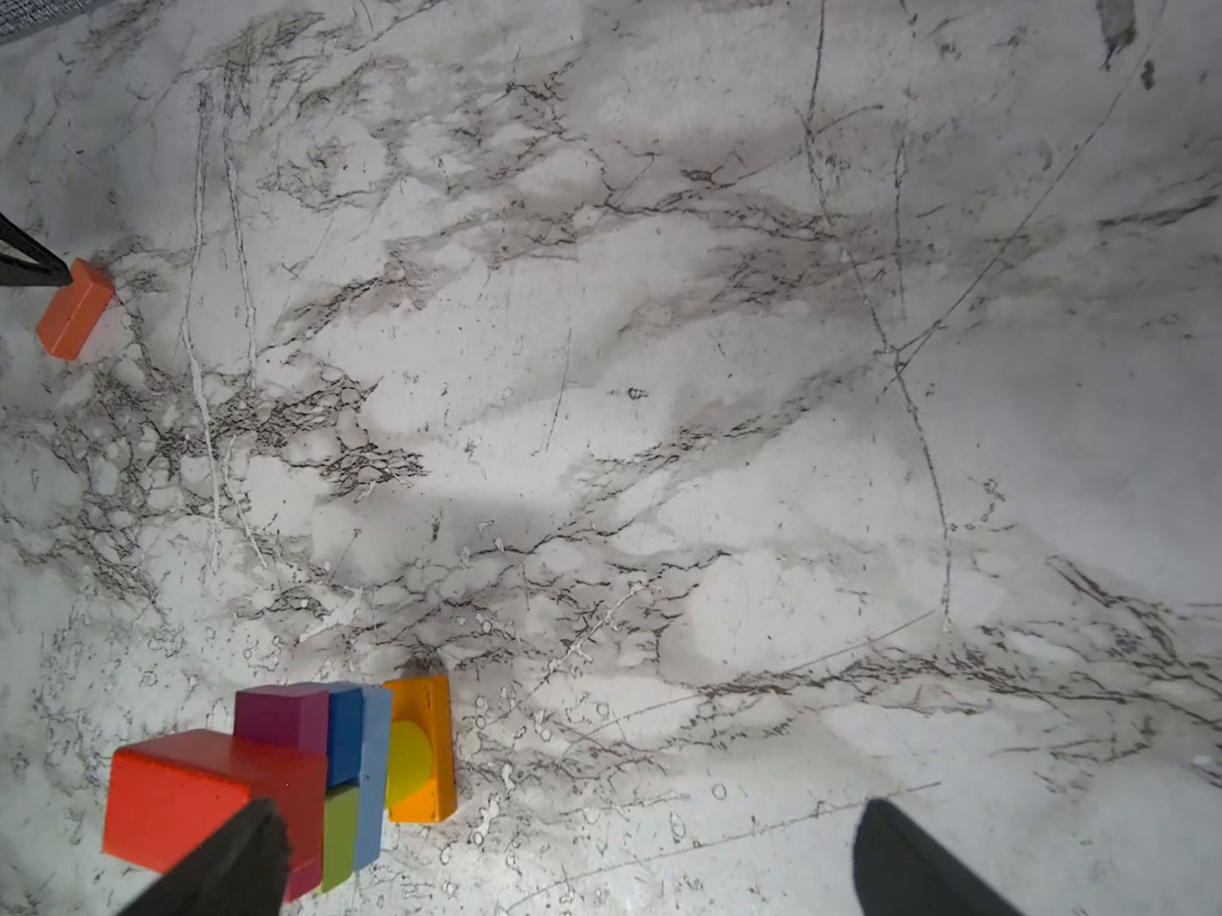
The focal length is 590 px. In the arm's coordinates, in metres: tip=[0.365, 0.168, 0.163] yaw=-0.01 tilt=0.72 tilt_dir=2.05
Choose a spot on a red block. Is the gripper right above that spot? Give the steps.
Red block: pixel (185, 778)
Spot straight below the gripper: (710, 695)
Error right in the picture ≈ -0.130 m
Error up in the picture ≈ -0.011 m
Picture right, in the arm's axes = (cos(yaw), sin(yaw)) = (cos(-0.01), sin(-0.01)) = (1.000, -0.010)
Picture up, in the arm's axes = (-sin(yaw), cos(yaw)) = (0.010, 1.000)
Move = error right × picture right + error up × picture up = -0.130 × (1.000, -0.010) + (-0.011) × (0.010, 1.000) = (-0.130, -0.010) m
New position = tip + move = (0.365, 0.168) + (-0.130, -0.010) = (0.235, 0.158) m
Distance to move = √((-0.130)² + (-0.010)²) = 0.130 m
Lined up (within 0.02 m)? 0.130 ≥ 0.02, so no
